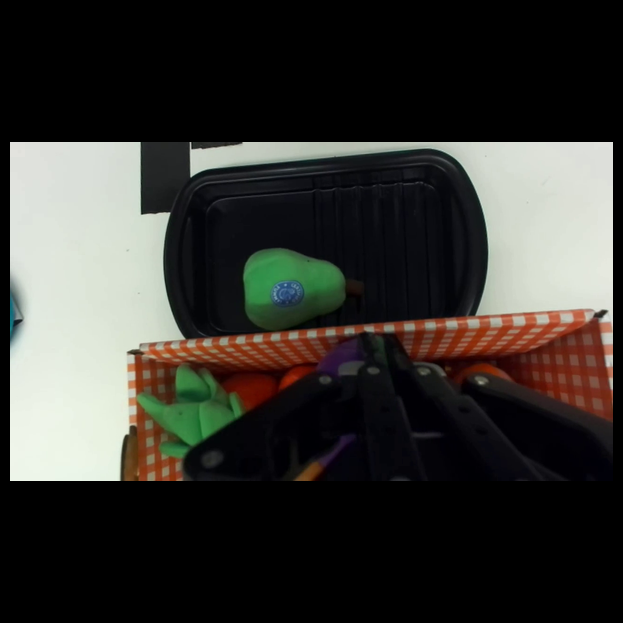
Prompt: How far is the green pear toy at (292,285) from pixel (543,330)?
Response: around 150 millimetres

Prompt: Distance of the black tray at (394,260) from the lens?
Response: around 291 millimetres

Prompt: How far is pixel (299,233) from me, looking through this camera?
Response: around 305 millimetres

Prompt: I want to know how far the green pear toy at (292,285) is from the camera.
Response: around 241 millimetres

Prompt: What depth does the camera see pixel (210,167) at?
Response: around 320 millimetres

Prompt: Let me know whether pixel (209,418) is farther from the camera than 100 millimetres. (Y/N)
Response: Y

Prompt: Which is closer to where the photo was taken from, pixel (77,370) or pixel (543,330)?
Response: pixel (543,330)

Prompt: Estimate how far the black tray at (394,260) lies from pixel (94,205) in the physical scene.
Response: around 289 millimetres

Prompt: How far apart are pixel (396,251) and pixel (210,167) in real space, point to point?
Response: around 187 millimetres

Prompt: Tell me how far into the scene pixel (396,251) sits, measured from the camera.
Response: around 291 millimetres

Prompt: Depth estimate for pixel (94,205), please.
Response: around 333 millimetres

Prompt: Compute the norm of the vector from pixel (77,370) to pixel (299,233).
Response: around 246 millimetres

